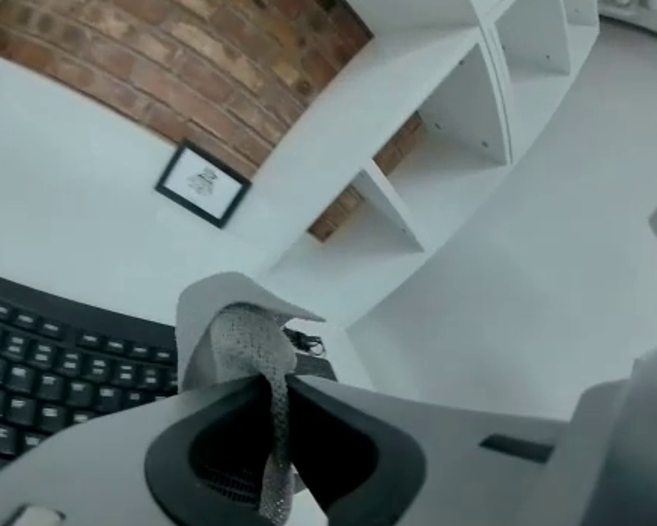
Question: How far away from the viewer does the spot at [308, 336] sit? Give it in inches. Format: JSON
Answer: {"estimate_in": 13.3}

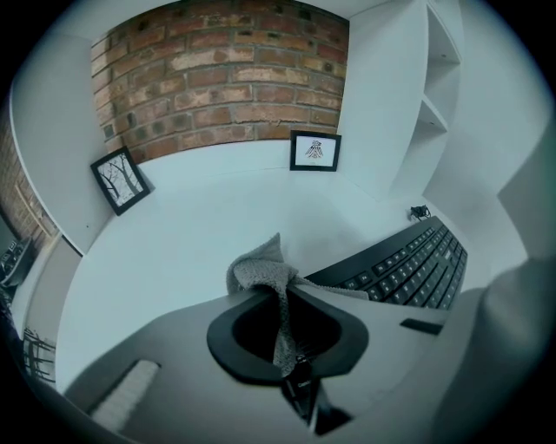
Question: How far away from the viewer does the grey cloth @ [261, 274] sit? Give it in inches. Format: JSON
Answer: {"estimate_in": 3.7}

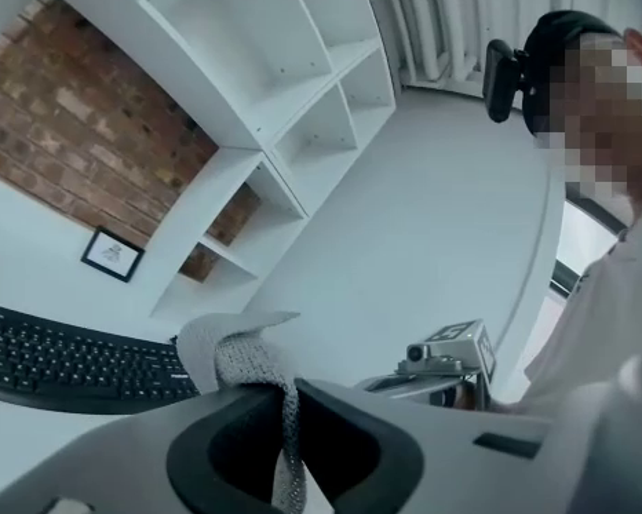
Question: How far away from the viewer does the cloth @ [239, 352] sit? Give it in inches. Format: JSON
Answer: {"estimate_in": 3.5}

